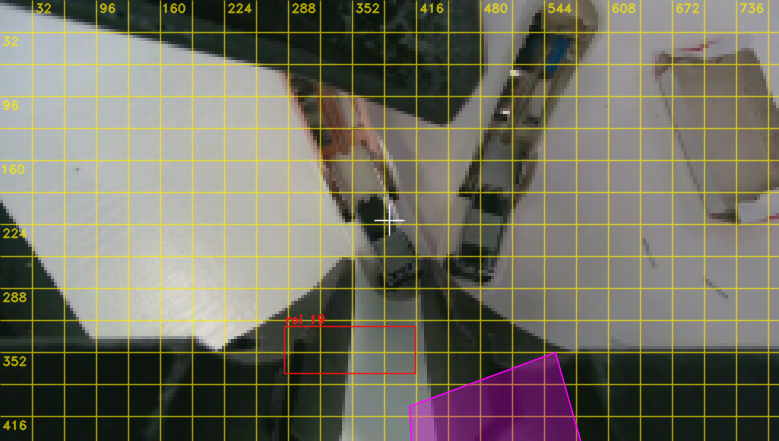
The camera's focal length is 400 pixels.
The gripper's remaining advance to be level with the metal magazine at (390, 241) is 5 millimeters.
